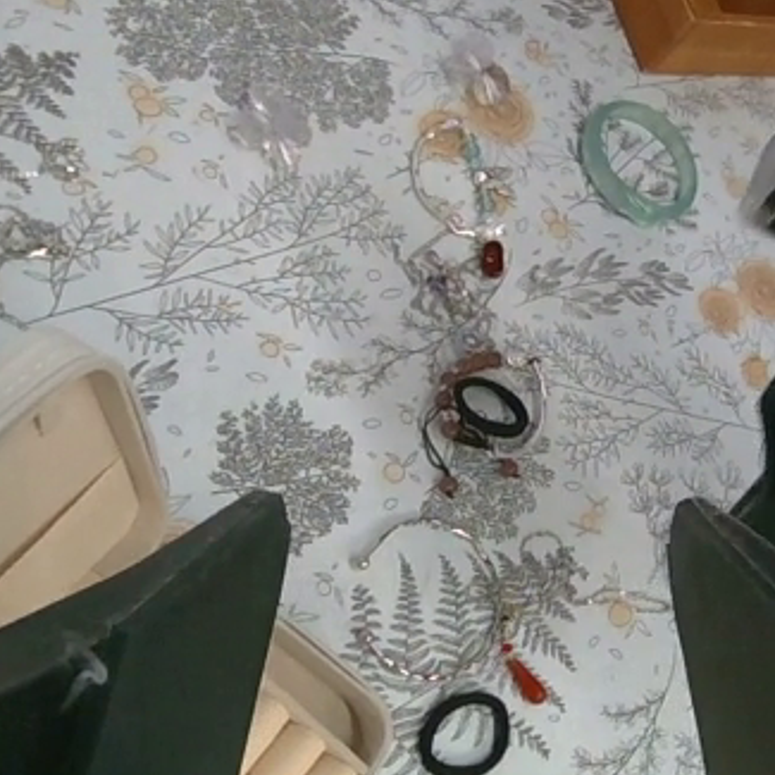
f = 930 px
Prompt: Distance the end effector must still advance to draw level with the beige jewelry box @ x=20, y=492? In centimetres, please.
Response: About 5.6 cm

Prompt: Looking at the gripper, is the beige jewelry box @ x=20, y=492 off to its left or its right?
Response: Left

